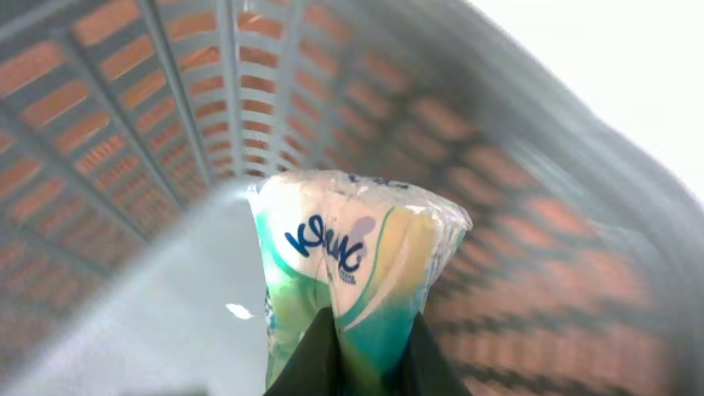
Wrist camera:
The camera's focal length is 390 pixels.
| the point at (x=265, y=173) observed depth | 0.34 meters |
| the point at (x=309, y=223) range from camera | 0.09 meters |
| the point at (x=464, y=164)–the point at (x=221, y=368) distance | 0.25 meters |
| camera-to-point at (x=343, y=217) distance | 0.08 meters |
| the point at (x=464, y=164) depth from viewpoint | 0.20 meters |
